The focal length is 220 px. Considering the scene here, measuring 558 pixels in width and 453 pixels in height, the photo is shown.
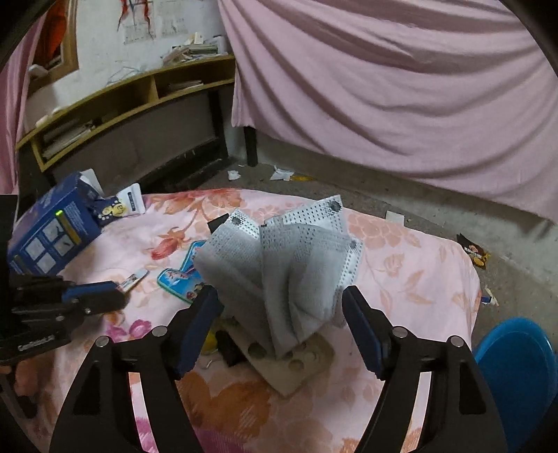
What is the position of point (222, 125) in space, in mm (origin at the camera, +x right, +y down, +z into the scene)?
(-364, -712, 1278)

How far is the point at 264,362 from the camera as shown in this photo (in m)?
0.120

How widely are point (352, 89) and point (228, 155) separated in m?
0.993

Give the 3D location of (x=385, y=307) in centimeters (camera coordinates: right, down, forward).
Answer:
(8.3, 5.8, 14.1)

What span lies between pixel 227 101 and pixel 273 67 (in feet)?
1.634

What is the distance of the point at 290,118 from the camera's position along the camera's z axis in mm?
866

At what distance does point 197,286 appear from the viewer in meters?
0.135

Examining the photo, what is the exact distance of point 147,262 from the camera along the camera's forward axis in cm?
18.0

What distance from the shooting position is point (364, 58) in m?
0.567

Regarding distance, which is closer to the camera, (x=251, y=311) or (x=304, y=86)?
(x=251, y=311)

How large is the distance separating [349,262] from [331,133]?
0.846 meters

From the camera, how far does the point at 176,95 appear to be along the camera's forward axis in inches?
26.96

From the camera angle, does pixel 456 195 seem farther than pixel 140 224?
Yes

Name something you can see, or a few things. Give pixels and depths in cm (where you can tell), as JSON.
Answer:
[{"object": "dark snack wrapper", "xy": [474, 250]}, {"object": "grey face mask", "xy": [286, 265], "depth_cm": 11.2}, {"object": "blue basin", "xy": [516, 362]}]

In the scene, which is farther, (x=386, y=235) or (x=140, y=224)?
(x=140, y=224)

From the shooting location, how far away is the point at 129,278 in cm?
16.2

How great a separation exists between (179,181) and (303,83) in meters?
0.916

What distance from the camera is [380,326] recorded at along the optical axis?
0.074 metres
